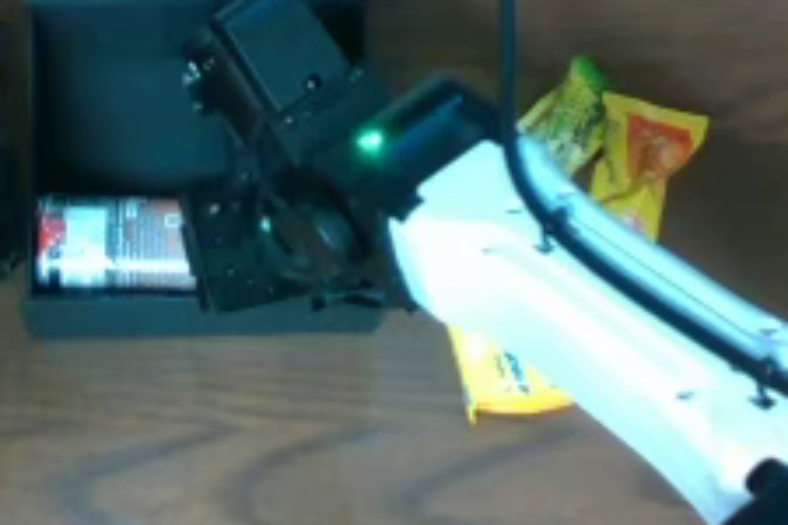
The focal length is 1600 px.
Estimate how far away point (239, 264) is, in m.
0.77
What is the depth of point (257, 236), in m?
0.74
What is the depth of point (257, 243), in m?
0.74
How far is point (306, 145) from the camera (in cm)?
65.2
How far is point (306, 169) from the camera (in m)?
0.62
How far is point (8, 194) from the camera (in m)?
0.80
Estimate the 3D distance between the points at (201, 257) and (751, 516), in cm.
35.9
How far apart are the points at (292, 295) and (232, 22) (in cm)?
16.9
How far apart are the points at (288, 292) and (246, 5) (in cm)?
17.0
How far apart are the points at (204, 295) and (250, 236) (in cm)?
3.6
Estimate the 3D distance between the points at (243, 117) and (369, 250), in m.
0.10
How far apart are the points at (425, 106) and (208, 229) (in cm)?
18.0
